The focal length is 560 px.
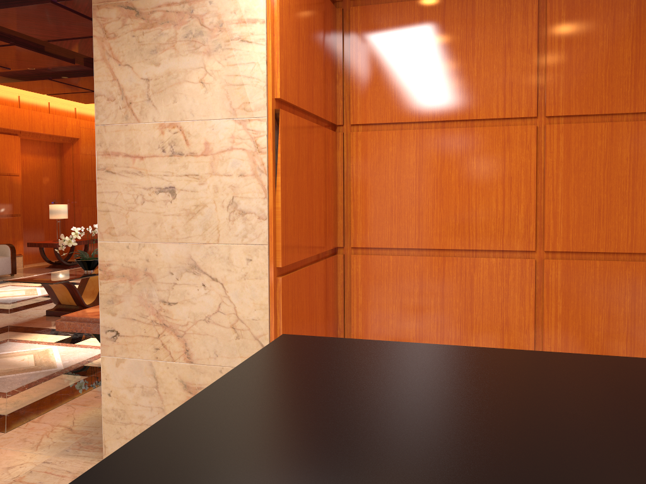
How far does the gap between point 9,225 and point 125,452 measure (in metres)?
11.8

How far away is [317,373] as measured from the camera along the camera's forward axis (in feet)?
2.93

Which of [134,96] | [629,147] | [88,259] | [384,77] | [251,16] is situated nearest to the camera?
[251,16]

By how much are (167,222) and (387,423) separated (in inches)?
88.5

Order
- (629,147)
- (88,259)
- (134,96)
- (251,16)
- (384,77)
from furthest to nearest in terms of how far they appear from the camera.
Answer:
(88,259)
(384,77)
(629,147)
(134,96)
(251,16)

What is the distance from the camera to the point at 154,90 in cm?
275

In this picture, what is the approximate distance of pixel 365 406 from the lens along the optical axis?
0.75m

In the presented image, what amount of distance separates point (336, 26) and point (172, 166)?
156 cm

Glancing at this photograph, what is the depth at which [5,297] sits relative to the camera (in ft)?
26.0

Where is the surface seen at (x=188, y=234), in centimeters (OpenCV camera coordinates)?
(-66, 7, 274)

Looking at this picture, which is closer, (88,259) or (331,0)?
(331,0)

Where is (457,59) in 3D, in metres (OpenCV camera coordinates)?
(0.83, -0.98, 3.43)

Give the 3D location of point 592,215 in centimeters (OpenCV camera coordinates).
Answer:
(157, -2, 326)

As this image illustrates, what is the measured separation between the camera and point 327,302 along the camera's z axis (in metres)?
3.46

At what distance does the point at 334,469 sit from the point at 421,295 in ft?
9.98

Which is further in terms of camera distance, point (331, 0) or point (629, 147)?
point (331, 0)

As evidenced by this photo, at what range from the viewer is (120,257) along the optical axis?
9.34ft

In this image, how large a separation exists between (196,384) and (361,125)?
1886 mm

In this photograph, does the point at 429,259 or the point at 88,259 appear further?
the point at 88,259

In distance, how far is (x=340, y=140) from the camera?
12.0 ft

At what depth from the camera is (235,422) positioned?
0.70 m

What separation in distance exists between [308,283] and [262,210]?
628 millimetres

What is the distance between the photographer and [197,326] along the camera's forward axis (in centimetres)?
274
